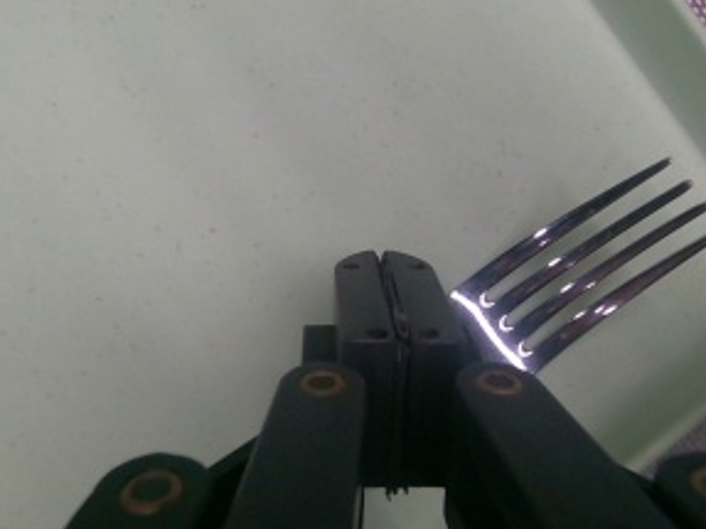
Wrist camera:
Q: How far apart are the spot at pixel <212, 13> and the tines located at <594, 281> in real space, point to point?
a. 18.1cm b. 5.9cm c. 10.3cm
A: c
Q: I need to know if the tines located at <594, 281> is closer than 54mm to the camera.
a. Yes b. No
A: b
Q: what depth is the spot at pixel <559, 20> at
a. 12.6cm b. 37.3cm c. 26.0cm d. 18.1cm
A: a
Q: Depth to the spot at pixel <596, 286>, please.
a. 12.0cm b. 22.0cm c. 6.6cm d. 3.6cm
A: a
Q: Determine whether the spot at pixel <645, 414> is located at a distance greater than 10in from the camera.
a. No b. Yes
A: a
